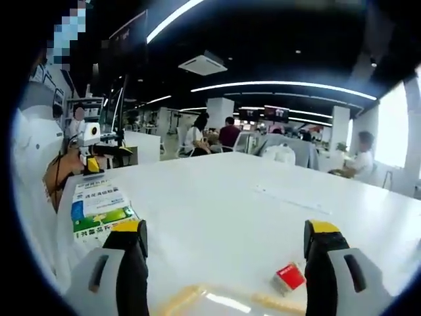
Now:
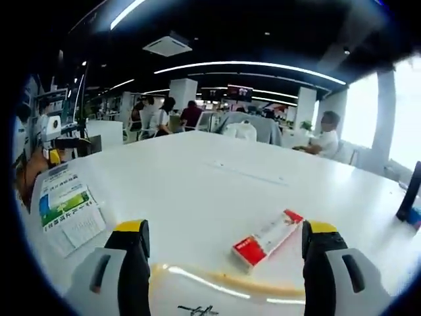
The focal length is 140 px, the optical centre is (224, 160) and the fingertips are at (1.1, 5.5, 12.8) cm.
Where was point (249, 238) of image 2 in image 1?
[291, 265]
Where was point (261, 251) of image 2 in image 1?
[301, 277]
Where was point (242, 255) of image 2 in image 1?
[284, 280]
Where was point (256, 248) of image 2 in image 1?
[297, 274]
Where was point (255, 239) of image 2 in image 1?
[296, 266]
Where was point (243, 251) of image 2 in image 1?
[284, 277]
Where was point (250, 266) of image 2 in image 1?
[289, 290]
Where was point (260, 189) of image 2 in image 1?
[300, 216]
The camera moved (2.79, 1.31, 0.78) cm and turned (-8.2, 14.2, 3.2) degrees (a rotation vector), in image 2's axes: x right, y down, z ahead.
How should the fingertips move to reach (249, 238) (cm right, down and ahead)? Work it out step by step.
Match in image 1: (291, 265)
Lens distortion: too large to triangulate
Depth by eye ≈ 17.3 cm
Right of the camera ≈ 3.6 cm
Down from the camera ≈ 11.1 cm
Offset = (right, down, depth) − fingertips = (3.6, 11.1, 17.3) − (1.1, 5.5, 12.8) = (2.5, 5.6, 4.5) cm
If I closed now, would that point be between the fingertips? no
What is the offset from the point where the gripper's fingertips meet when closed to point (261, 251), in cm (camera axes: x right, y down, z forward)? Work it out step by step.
Match in image 1: (301, 277)
Lens distortion: too large to triangulate
Depth by eye ≈ 15.3 cm
Right of the camera ≈ 5.0 cm
Down from the camera ≈ 12.2 cm
Offset = (right, down, depth) − fingertips = (5.0, 12.2, 15.3) − (1.1, 5.5, 12.8) = (3.9, 6.7, 2.5) cm
If I closed now, would that point be between the fingertips? no
